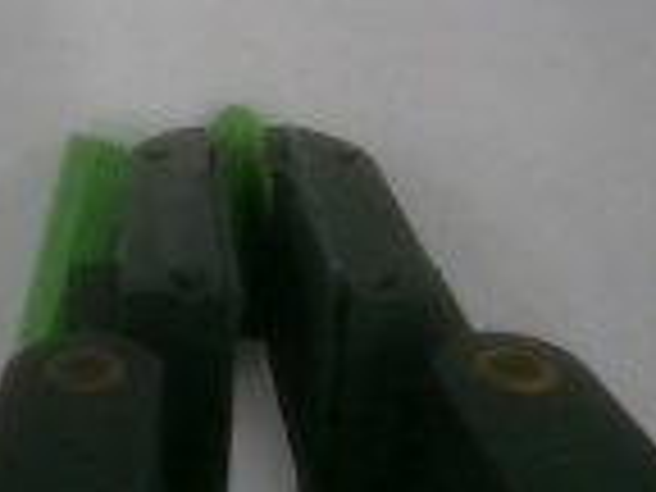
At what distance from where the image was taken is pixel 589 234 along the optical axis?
4.66 inches

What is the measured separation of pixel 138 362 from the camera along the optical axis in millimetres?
62

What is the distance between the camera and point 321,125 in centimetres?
11.4

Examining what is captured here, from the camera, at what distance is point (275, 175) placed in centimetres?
9.3

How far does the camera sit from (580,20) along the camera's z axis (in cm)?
11.7

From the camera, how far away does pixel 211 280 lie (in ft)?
0.224

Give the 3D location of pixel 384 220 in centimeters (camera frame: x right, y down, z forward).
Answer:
(0.4, -0.2, 7.9)

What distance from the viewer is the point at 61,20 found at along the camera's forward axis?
0.109 meters

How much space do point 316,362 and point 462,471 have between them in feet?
0.054

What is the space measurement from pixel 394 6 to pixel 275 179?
33 millimetres

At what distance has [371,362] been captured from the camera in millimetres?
69

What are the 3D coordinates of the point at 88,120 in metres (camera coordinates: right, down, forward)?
(-0.027, -0.014, 0.110)

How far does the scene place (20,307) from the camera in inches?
4.34

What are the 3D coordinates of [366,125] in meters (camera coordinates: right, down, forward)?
(0.004, -0.014, 0.114)

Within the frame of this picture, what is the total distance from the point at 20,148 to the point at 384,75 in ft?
0.139
